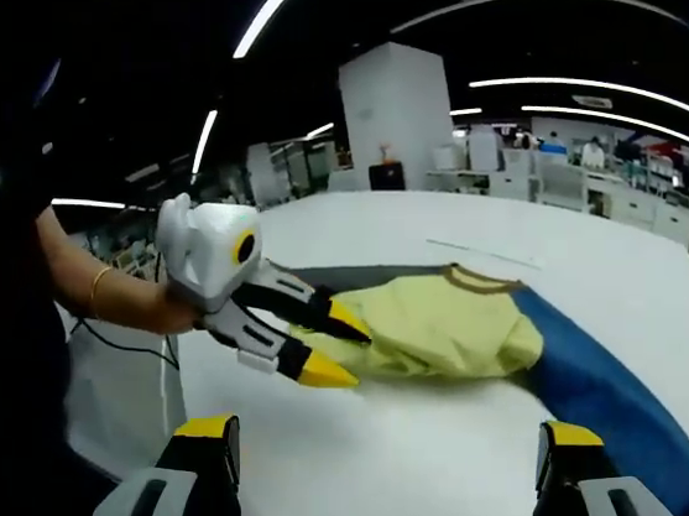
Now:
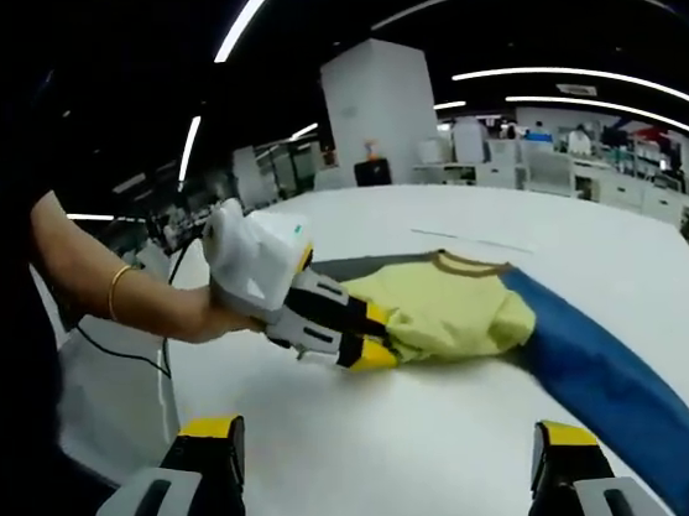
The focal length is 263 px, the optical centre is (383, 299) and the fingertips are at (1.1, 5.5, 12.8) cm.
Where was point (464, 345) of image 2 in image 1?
[474, 368]
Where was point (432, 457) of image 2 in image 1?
[435, 471]
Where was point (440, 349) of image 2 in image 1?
[449, 369]
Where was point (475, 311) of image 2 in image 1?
[485, 330]
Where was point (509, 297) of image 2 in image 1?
[520, 320]
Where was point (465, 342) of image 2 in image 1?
[475, 365]
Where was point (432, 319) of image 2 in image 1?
[442, 337]
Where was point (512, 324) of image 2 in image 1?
[521, 349]
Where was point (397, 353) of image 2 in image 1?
[404, 366]
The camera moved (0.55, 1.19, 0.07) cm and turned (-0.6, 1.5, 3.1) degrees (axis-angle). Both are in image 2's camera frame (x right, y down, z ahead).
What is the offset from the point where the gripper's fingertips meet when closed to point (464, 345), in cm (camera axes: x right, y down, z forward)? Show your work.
Match in image 1: (474, 368)
Lens distortion: too large to triangulate
Depth by eye ≈ 22.6 cm
Right of the camera ≈ 7.3 cm
Down from the camera ≈ 4.1 cm
From the fingertips = (right, down, depth) − fingertips = (7.3, 4.1, 22.6) − (1.1, 5.5, 12.8) = (6.2, -1.4, 9.8) cm
If I closed now, would that point be between the fingertips? no
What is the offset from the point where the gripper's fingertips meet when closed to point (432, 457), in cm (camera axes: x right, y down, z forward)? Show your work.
Match in image 1: (435, 471)
Lens distortion: too large to triangulate
Depth by eye ≈ 17.2 cm
Right of the camera ≈ 3.7 cm
Down from the camera ≈ 12.0 cm
From the fingertips = (right, down, depth) − fingertips = (3.7, 12.0, 17.2) − (1.1, 5.5, 12.8) = (2.6, 6.5, 4.4) cm
If I closed now, would that point be between the fingertips? no
